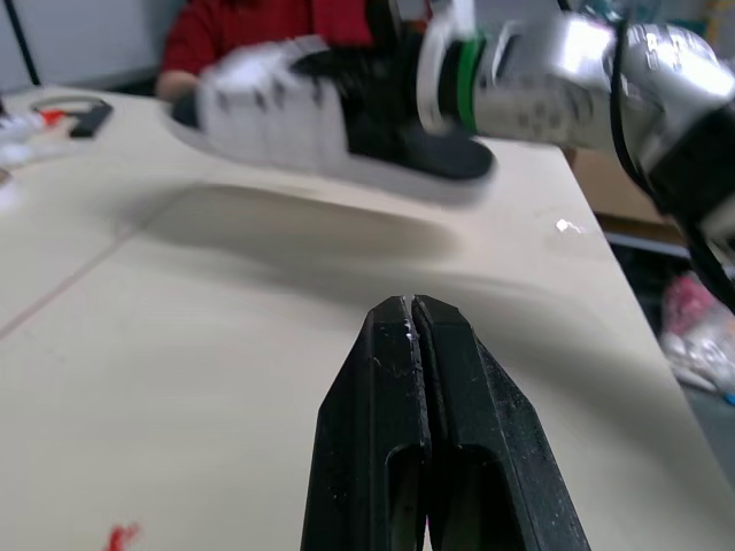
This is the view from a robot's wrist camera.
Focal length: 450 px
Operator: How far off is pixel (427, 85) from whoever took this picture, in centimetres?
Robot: 26.2 centimetres
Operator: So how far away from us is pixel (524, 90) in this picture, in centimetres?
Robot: 24.2 centimetres
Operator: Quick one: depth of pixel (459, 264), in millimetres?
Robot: 345 millimetres
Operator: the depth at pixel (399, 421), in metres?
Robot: 0.061 metres
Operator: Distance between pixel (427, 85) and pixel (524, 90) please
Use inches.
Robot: 2.2 inches
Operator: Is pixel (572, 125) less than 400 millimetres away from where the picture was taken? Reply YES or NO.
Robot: YES
